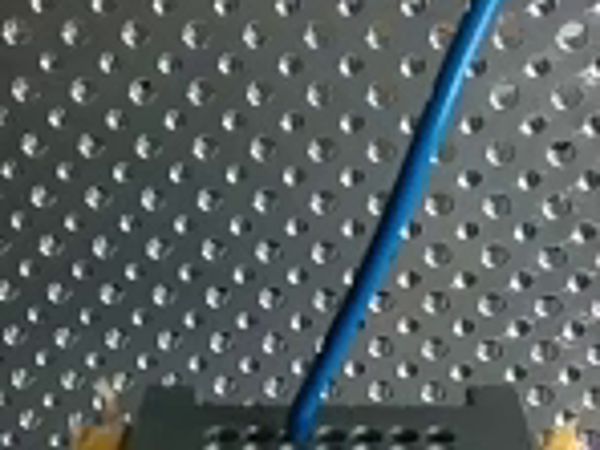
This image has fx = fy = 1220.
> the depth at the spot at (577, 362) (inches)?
Its depth is about 17.6in.
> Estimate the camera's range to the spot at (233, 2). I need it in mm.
399mm.
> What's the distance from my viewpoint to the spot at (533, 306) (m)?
Roughly 0.438m from the viewpoint.
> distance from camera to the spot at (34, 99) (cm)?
About 41.9cm.
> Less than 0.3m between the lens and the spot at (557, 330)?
no
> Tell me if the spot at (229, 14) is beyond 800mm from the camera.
no
